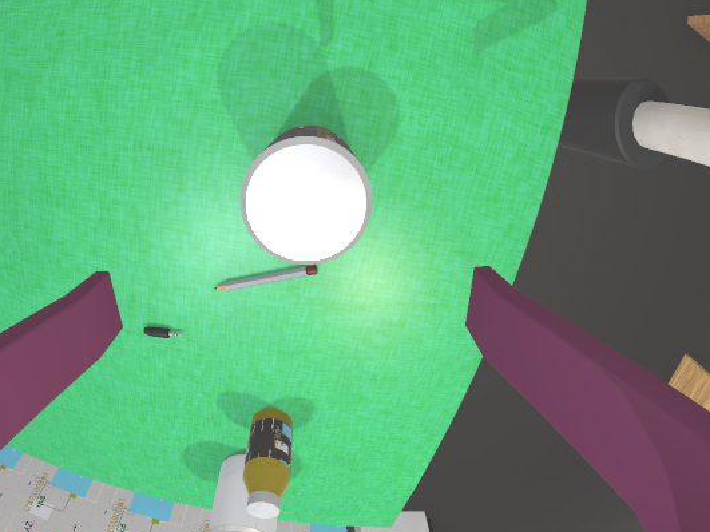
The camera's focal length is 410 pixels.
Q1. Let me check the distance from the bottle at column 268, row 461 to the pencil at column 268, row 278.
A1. 173 mm.

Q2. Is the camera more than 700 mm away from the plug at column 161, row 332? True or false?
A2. False.

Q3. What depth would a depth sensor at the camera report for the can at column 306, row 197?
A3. 215 mm.

